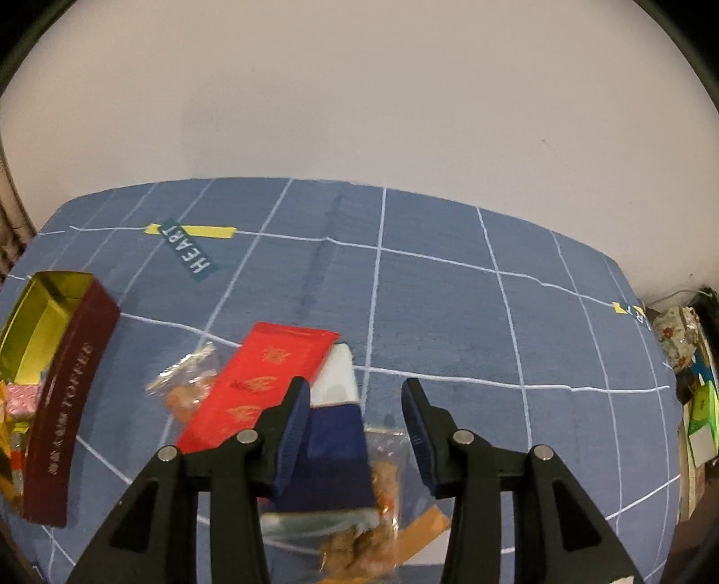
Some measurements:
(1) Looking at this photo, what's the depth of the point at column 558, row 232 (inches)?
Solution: 12.8 inches
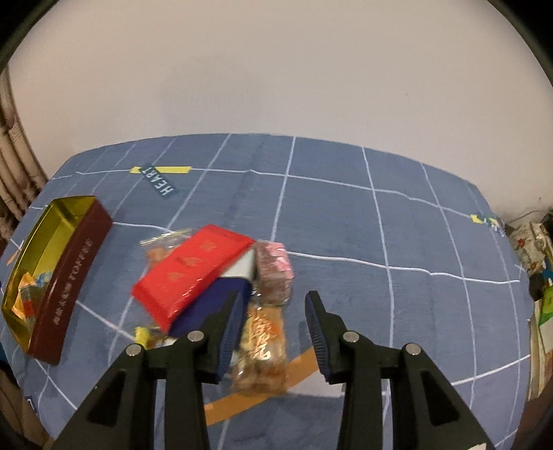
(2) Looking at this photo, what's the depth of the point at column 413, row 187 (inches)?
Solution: 11.0 inches
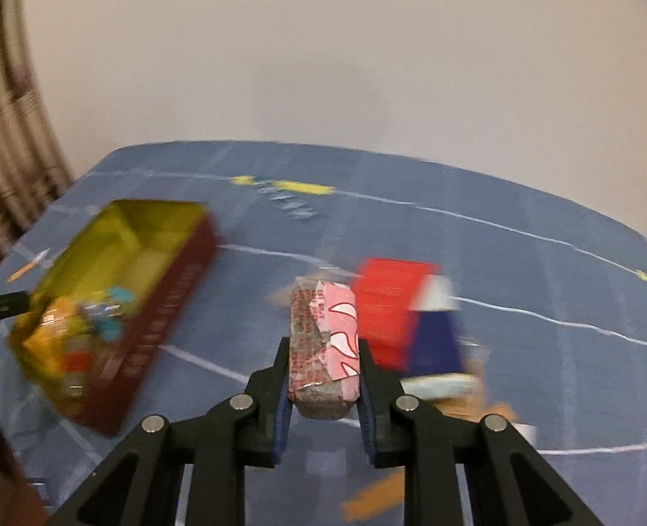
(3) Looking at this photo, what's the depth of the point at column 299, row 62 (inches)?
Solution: 14.5 inches
